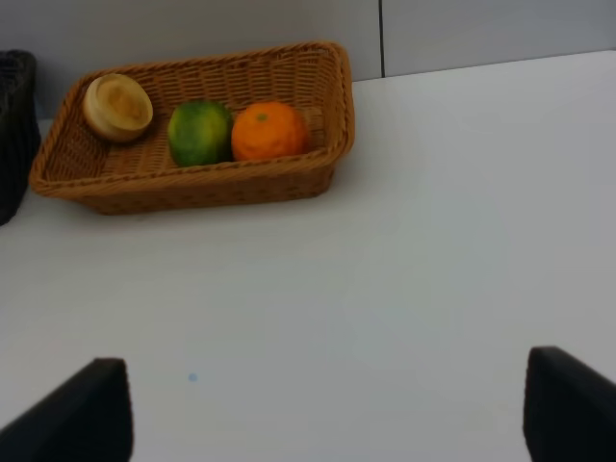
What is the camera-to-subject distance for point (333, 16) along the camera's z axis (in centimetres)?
62.0

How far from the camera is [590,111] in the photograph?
58.5 centimetres

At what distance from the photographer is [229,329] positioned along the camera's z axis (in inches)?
18.34

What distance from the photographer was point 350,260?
497mm

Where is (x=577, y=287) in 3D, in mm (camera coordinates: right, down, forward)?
(208, 40, 448)

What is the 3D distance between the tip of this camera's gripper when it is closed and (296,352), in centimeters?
32.9

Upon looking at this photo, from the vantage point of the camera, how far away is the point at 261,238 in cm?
53.0

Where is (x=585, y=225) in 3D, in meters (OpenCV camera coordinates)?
(0.233, -0.007, 0.488)

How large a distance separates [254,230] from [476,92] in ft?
0.960

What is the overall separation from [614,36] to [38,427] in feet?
2.309

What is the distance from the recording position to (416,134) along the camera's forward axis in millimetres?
600

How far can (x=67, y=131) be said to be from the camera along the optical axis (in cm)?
59.1

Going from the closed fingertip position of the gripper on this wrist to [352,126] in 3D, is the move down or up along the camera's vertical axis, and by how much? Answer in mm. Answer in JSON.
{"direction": "up", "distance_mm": 128}

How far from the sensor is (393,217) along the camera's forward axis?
1.723 feet

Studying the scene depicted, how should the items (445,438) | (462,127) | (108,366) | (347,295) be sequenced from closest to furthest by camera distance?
(108,366) → (445,438) → (347,295) → (462,127)

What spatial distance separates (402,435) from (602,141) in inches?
13.81

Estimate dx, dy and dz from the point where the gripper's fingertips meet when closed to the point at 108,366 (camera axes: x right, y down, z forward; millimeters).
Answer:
(-45, -4, -2)

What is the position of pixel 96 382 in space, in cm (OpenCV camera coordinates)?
(-4.0, 2.8, 11.1)

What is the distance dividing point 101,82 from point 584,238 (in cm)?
48.1

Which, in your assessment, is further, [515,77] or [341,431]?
[515,77]

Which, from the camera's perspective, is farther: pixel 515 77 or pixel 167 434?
pixel 515 77

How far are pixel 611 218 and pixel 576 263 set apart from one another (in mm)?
61

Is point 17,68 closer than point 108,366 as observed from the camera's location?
No

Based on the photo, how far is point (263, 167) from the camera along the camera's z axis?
49.6cm

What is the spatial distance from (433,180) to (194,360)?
273mm

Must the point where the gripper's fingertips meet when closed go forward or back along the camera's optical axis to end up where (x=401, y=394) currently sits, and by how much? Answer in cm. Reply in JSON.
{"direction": "forward", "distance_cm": 28.8}

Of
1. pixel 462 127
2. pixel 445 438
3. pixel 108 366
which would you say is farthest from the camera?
pixel 462 127
